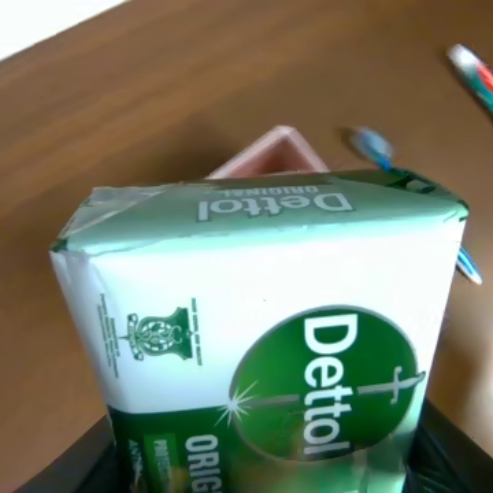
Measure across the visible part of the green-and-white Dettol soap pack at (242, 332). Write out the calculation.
True size ≈ 5.1 cm
Endpoints: (80, 332), (438, 332)
Size in the image = 438 - 80 = 358 px
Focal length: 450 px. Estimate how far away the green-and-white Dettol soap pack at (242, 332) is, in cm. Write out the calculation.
Depth = focal length × true size / size in the image = 450 × 5.1 / 358 = 6.4 cm
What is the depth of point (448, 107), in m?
0.478
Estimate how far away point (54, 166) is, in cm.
43.9
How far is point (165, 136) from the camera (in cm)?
45.2
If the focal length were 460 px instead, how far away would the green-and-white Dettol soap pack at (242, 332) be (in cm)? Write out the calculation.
Depth = focal length × true size / size in the image = 460 × 5.1 / 358 = 6.6 cm
